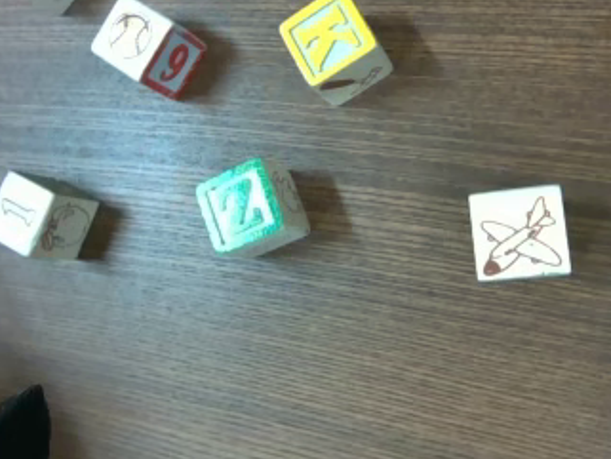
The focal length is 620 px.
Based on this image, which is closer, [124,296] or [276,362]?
[276,362]

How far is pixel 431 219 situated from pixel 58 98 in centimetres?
19.2

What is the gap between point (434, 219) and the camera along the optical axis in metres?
0.24

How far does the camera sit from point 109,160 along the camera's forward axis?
0.963 feet

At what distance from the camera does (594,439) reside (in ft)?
0.71

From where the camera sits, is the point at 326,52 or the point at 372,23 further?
the point at 372,23

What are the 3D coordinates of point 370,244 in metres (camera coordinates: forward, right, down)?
(0.248, 0.026, 0.006)

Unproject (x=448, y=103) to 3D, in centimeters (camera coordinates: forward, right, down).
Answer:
(24.0, 5.7, -5.0)

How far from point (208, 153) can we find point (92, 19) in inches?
3.75

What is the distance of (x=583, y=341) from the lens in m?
0.22

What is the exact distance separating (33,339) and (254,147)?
14.1 centimetres

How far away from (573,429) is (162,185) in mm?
196

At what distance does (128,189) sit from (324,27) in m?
0.12

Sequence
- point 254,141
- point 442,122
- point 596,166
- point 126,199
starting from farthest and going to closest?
point 126,199 > point 254,141 > point 442,122 > point 596,166

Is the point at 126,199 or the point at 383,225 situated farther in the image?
the point at 126,199

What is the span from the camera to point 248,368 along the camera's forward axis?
0.26m

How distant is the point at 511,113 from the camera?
0.760 feet

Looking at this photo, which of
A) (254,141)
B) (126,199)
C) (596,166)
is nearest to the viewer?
(596,166)

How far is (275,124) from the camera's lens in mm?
266

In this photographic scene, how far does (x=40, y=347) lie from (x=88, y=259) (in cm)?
4.8

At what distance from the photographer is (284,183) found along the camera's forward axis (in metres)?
0.25

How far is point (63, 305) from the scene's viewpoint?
0.974 ft

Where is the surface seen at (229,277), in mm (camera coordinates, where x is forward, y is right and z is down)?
(268, -32, 20)
